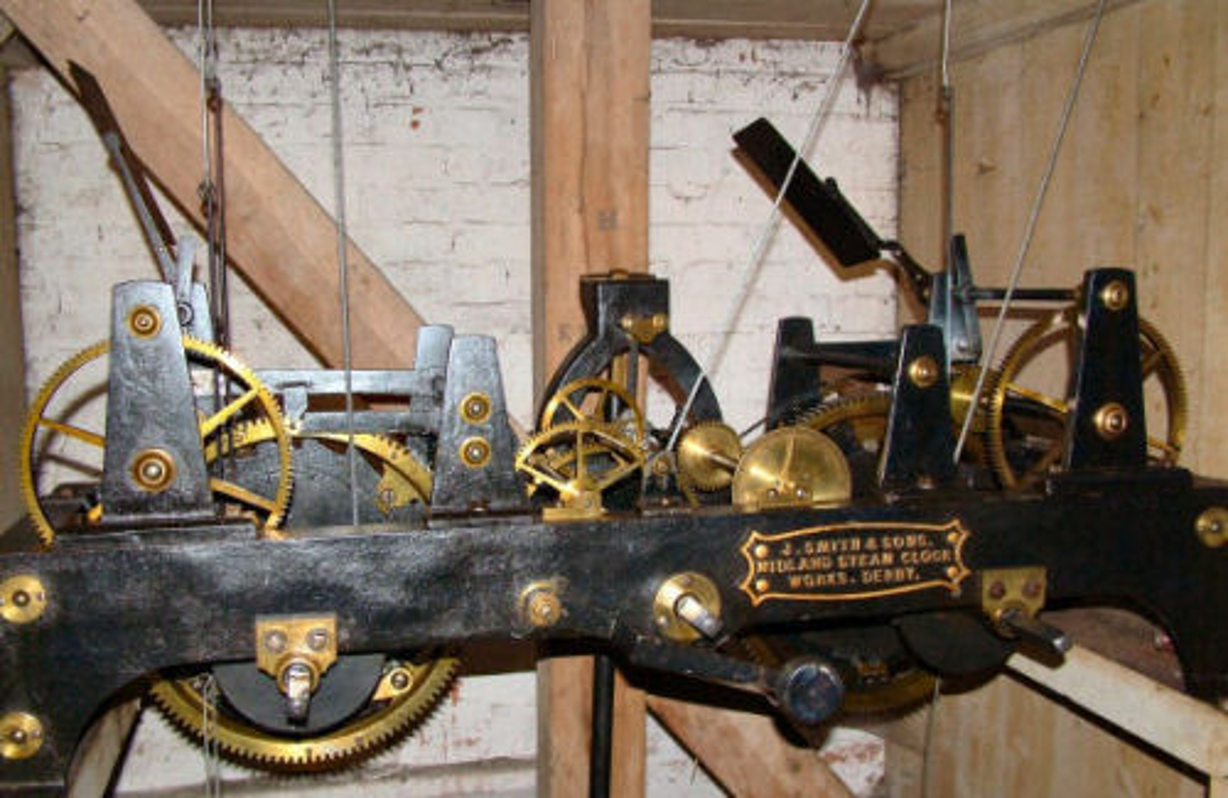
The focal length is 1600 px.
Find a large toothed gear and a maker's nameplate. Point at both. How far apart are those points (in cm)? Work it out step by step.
Large toothed gear: at (389, 683), depth ~ 168.9 cm
Maker's nameplate: at (853, 561), depth ~ 159.0 cm
Gap in the image plane ~ 49.5 cm
Depth gap = 168.9 - 159.0 = 9.9 cm
Straight-line distance = sqrt(gap in the image plane**2 + depth gap**2) = sqrt(49.5**2 + 9.9**2) = 50.5 cm
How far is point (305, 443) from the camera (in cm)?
174.2
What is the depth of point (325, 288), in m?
1.920
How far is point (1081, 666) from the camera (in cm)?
174.8
